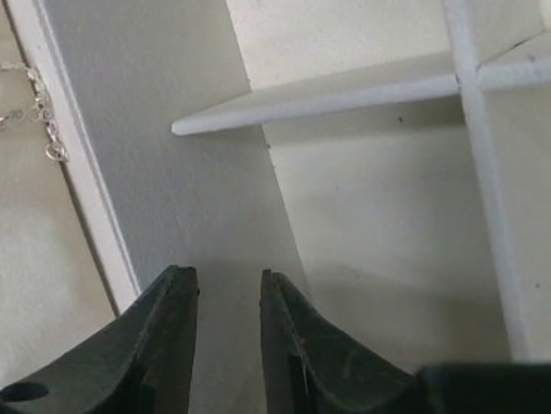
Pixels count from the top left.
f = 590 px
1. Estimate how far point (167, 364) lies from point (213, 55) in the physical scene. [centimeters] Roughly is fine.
9 cm
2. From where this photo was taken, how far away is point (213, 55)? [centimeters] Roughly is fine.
16 cm
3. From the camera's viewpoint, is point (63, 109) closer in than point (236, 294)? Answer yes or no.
yes
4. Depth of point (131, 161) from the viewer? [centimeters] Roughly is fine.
14 cm
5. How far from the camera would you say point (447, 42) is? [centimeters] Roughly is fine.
13 cm
